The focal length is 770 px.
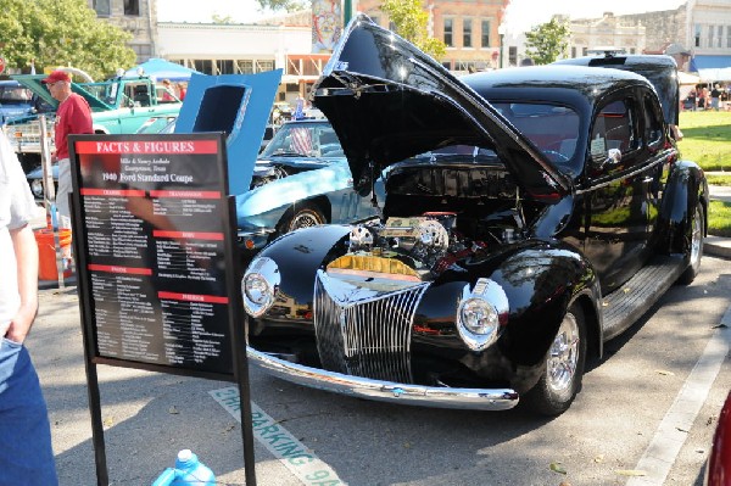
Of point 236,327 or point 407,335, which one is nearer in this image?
point 236,327

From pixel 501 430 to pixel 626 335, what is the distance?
1.90 metres

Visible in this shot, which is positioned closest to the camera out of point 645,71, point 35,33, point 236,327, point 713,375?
point 236,327

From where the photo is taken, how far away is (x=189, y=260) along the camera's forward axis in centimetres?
290

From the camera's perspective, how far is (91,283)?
312 centimetres

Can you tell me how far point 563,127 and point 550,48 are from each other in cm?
5021

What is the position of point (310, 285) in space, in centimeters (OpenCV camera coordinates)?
(-31, 24, 430)

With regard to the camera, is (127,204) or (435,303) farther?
(435,303)

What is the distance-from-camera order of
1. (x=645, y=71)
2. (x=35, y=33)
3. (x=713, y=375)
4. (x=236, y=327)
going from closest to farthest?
(x=236, y=327) < (x=713, y=375) < (x=645, y=71) < (x=35, y=33)

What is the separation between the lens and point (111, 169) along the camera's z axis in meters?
2.98

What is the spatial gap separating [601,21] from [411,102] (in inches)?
2841

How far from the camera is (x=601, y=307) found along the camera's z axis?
447 centimetres

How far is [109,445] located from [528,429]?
225 cm

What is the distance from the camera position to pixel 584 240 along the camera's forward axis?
501 cm

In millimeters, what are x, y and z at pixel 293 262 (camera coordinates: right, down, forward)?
(-421, 113, 4480)

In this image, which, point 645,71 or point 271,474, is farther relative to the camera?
point 645,71

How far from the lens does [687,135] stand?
895 inches

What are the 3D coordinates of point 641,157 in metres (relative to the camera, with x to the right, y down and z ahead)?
(2.11, -0.65, 5.90)

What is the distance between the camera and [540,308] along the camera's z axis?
3859mm

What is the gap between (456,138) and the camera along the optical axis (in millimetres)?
4965

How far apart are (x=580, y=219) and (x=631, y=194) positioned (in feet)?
3.00

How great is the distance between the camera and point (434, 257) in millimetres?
4301

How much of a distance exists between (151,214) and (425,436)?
201 centimetres
